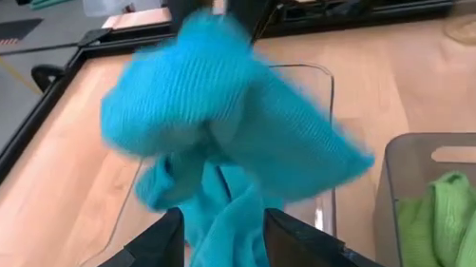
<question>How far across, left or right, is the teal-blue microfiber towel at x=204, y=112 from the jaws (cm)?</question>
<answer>Left 0.7 cm.</answer>
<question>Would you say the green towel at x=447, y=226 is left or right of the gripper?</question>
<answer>Right.</answer>
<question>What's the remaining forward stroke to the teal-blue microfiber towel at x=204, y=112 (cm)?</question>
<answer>1.9 cm.</answer>
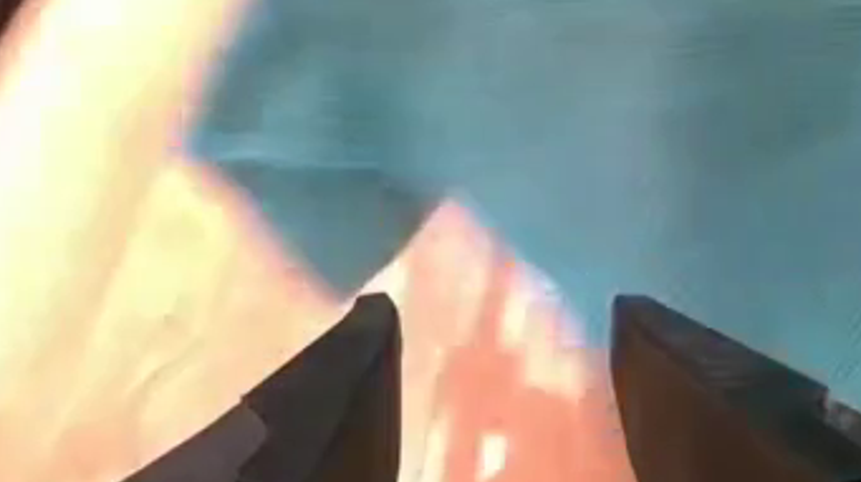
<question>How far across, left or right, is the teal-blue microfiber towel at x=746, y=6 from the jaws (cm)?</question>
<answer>Right 4.3 cm.</answer>
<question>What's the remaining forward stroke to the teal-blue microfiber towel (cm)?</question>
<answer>4.5 cm.</answer>
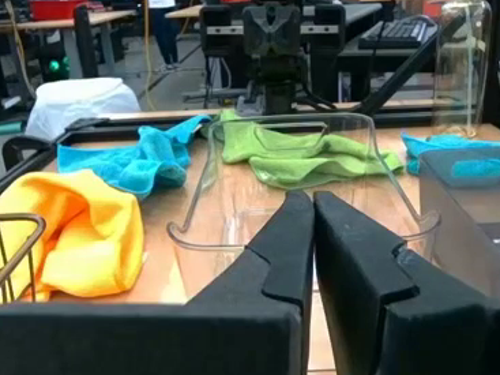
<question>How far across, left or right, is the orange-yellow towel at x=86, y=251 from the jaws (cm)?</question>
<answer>Left 17.5 cm.</answer>
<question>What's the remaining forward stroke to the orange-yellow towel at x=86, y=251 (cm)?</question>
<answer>23.8 cm.</answer>
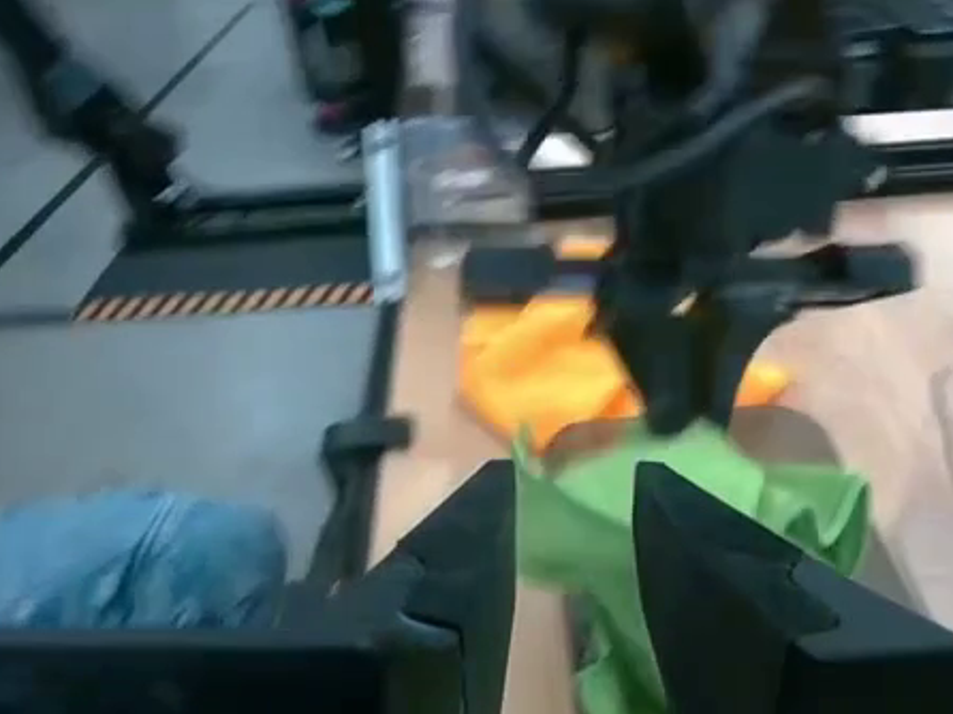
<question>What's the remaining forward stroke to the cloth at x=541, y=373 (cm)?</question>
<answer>33.4 cm.</answer>
